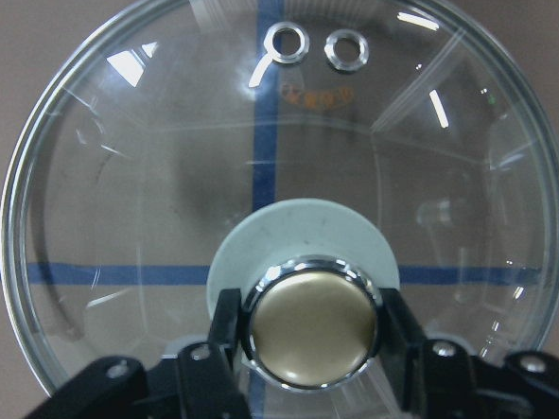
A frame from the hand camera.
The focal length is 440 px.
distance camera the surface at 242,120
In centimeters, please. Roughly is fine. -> 20 cm
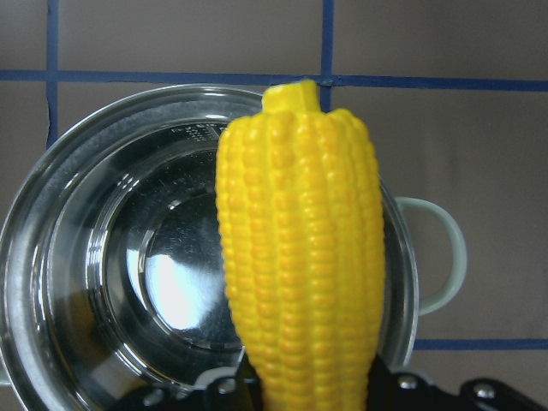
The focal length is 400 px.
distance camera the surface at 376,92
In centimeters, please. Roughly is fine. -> 36 cm
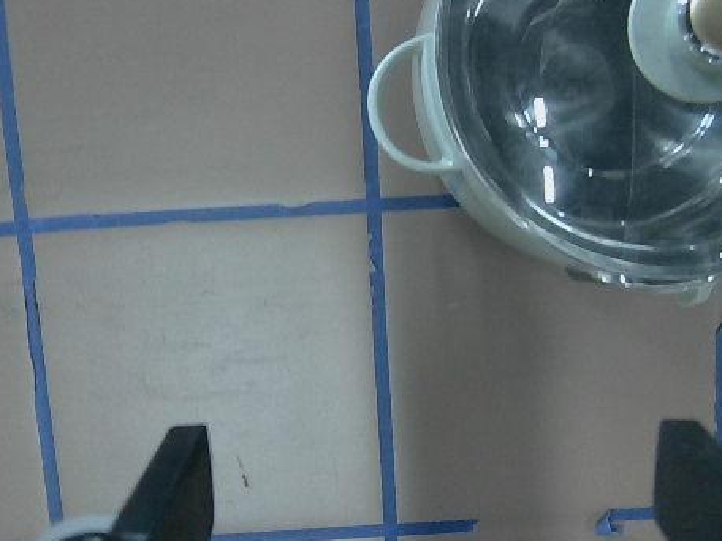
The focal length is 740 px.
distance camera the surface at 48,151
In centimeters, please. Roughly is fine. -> 50 cm
